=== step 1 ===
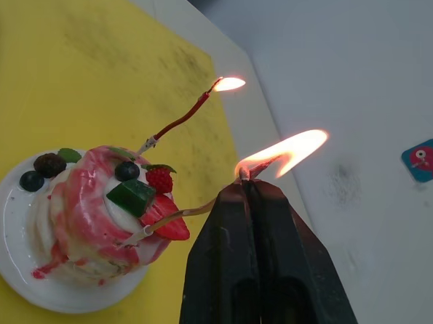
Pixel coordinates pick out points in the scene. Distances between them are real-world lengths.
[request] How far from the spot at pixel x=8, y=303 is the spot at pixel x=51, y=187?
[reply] 71mm.
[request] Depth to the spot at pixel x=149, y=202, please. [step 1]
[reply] 172mm.
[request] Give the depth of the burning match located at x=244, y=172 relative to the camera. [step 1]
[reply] 107mm.
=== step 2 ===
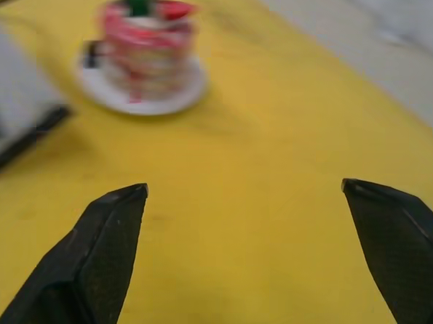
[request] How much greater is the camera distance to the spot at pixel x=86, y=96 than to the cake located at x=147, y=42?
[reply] 41mm.
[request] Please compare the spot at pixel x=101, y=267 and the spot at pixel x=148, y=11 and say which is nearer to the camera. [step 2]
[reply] The spot at pixel x=101, y=267.
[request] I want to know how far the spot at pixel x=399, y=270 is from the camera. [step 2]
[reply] 71mm.
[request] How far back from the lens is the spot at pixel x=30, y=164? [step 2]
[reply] 205mm.
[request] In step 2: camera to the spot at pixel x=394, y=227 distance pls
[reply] 73mm.
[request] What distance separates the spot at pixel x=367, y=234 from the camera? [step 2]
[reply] 87mm.
